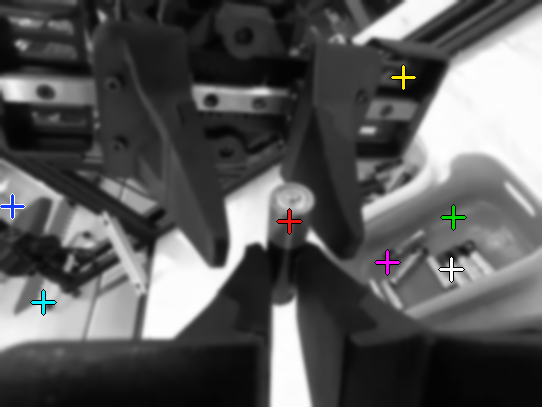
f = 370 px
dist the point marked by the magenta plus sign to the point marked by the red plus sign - 29.3 cm.
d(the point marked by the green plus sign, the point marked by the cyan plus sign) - 353.9 cm.
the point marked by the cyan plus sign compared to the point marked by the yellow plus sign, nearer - The point marked by the yellow plus sign.
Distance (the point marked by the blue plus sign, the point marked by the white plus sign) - 375.4 cm.
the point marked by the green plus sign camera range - 34.3 cm.
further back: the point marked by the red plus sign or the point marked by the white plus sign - The point marked by the white plus sign.
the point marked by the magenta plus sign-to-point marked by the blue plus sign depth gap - 277.4 cm.
